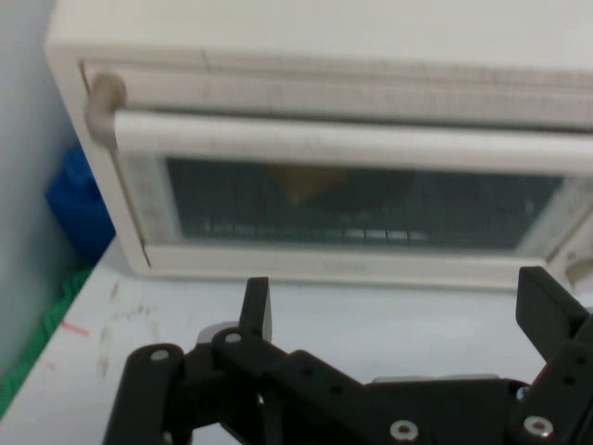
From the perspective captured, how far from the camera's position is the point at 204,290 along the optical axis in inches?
24.34

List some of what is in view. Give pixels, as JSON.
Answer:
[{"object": "glass", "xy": [371, 209]}]

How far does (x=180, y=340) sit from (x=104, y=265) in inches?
5.23

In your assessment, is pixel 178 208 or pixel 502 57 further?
pixel 178 208

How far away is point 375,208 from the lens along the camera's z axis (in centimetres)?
55.0

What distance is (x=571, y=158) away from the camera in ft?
1.217

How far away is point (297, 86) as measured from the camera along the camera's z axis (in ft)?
1.211

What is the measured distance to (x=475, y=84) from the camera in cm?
36.7

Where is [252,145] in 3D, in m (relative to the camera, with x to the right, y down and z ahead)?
(-0.027, -0.047, 0.339)

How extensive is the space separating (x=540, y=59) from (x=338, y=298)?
1.110ft

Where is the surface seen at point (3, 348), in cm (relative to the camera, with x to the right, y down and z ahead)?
(-36.8, 15.8, 70.9)

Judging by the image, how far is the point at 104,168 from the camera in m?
0.439

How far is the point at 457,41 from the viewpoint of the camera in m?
0.367

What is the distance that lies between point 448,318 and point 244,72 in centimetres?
37.8

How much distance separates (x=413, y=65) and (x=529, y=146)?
0.091m

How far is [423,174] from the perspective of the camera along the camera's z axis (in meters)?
0.509

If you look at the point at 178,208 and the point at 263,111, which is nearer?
the point at 263,111

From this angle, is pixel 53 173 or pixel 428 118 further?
pixel 53 173
